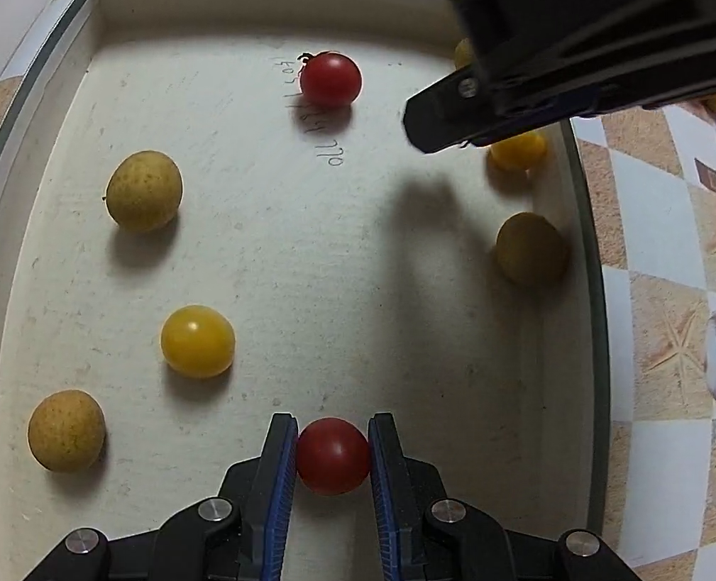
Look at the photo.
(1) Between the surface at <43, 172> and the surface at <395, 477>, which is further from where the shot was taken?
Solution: The surface at <43, 172>
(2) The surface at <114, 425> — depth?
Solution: 4.7 in
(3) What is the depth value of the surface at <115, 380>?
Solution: 4.9 in
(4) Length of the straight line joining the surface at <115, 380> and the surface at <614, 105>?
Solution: 7.0 in
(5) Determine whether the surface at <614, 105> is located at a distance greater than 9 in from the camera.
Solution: No
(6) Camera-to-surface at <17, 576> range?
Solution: 3.8 in
